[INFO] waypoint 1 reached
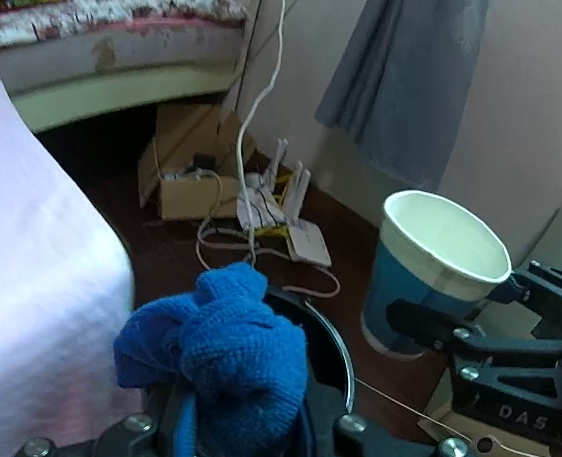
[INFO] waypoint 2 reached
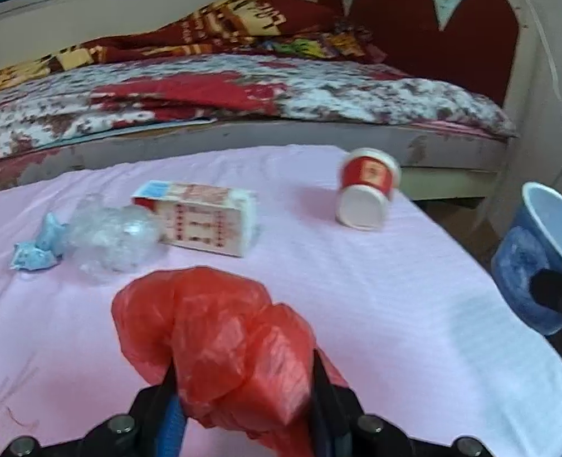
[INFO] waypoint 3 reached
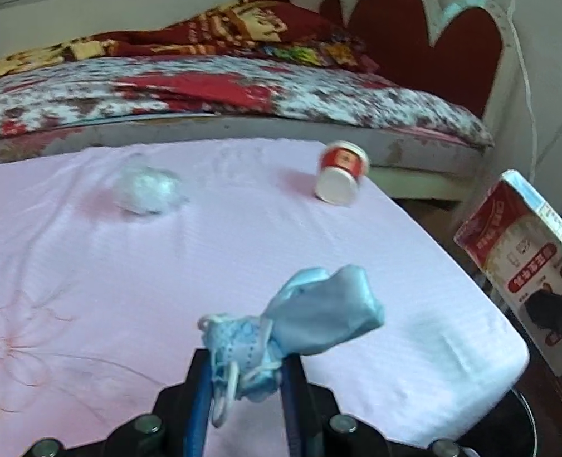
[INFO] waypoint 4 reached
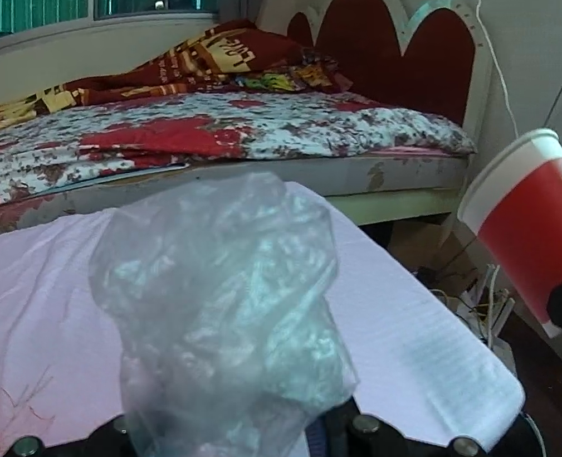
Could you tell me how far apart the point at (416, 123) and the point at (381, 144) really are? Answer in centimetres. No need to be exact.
17 cm
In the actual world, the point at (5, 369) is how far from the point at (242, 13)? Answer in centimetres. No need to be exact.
211 cm
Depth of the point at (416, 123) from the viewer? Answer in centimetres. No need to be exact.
90 cm
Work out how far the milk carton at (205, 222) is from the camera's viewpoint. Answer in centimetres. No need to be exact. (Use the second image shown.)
29 cm
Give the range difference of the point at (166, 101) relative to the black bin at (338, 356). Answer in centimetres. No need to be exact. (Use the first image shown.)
54 cm
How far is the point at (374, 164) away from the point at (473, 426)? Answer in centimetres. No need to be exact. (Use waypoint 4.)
68 cm
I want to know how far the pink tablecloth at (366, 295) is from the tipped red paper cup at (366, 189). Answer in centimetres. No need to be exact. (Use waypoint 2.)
11 cm
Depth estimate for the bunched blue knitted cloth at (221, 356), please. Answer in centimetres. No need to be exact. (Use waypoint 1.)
8 cm
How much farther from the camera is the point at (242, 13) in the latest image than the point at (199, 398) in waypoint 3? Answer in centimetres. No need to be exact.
168 cm
